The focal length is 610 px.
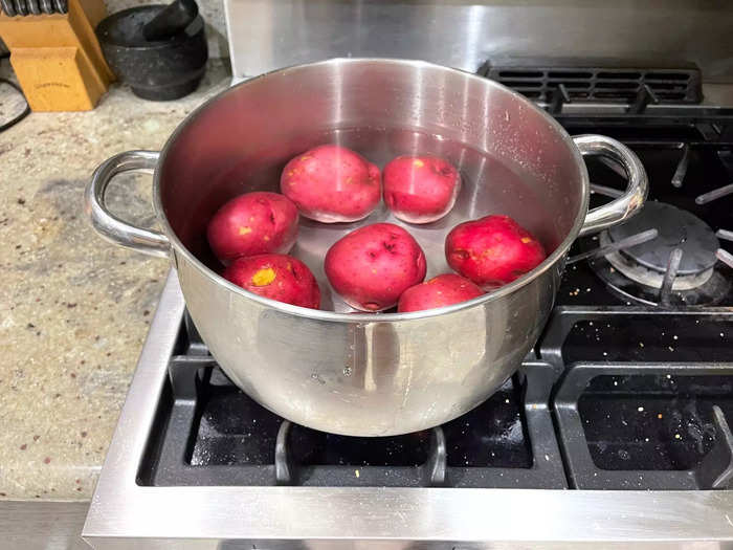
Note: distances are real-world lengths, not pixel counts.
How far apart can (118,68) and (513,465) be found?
0.72 m

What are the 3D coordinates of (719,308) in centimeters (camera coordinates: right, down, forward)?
(31, 3, 55)

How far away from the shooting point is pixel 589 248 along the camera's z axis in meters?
0.65

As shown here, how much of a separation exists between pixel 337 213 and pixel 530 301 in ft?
0.91

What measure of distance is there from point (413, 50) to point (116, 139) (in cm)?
41

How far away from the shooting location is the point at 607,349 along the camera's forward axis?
571 millimetres

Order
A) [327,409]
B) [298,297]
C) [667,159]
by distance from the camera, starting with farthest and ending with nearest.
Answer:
[667,159] → [298,297] → [327,409]

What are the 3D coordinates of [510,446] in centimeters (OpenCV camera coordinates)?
(12, 14, 50)

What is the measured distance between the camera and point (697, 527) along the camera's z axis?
434 millimetres

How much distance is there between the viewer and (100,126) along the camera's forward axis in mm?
848

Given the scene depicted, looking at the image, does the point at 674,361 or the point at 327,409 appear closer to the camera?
the point at 327,409

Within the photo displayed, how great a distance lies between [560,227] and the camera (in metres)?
0.52

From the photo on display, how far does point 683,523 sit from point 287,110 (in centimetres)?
48

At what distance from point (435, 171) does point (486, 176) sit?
6 cm

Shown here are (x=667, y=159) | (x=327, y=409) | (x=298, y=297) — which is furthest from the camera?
(x=667, y=159)

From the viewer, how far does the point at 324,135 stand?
0.64 metres

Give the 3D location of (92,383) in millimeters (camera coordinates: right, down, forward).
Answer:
(-247, 98, 555)

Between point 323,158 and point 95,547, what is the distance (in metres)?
0.38

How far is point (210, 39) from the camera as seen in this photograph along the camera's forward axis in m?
0.93

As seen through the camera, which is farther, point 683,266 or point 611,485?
point 683,266

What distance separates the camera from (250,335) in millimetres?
381

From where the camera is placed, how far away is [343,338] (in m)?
0.35

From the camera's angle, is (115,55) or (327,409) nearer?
(327,409)
